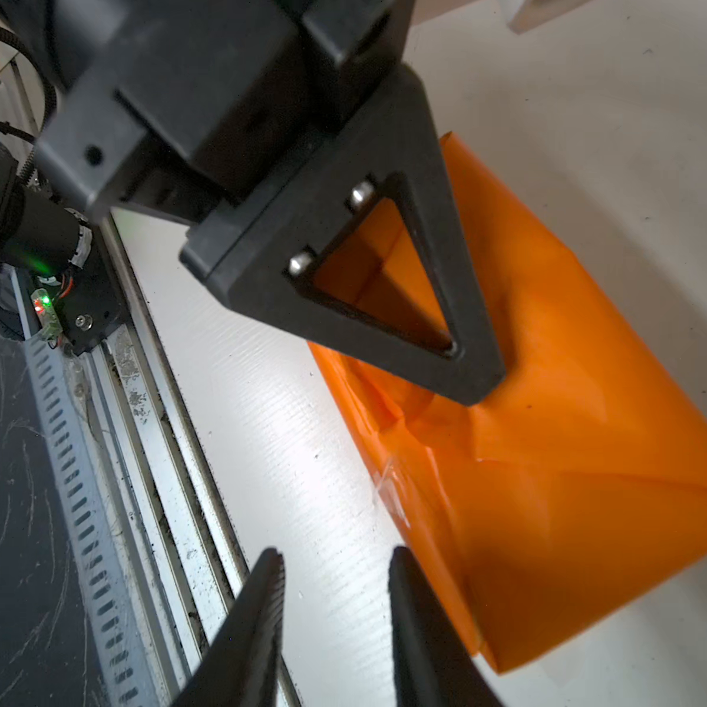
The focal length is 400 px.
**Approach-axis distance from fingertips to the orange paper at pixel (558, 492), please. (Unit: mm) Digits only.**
16

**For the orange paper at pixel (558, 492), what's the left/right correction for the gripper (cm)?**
right: 6.1

